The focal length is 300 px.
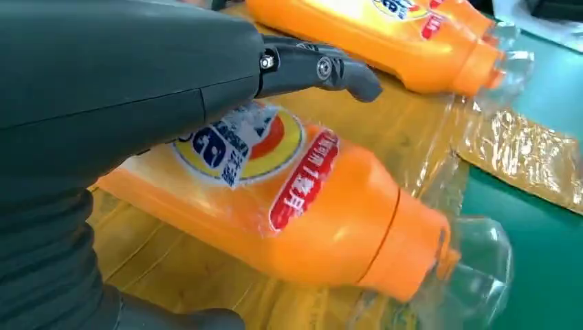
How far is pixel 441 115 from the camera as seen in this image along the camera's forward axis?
0.29m

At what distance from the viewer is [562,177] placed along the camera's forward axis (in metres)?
0.26

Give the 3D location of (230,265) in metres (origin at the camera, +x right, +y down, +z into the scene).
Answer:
(-0.037, 0.055, 0.165)

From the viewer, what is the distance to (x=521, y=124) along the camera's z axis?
1.007 ft

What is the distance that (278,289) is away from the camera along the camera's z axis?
0.530ft

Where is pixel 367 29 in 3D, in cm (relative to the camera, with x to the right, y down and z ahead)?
(6.6, -12.9, 27.5)

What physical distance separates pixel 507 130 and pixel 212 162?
0.988 feet

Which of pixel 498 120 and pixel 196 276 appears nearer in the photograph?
pixel 196 276

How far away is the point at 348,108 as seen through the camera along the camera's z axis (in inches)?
10.70

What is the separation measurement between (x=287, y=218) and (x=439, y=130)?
208mm

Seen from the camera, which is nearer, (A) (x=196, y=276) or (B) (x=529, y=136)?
(A) (x=196, y=276)

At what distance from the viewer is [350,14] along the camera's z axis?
0.28 m

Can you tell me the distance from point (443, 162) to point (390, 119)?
0.06 m

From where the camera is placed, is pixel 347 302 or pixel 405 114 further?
pixel 405 114

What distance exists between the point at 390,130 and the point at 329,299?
0.16 meters

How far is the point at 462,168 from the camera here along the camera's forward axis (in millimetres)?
250

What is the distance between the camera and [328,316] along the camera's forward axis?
0.16 metres
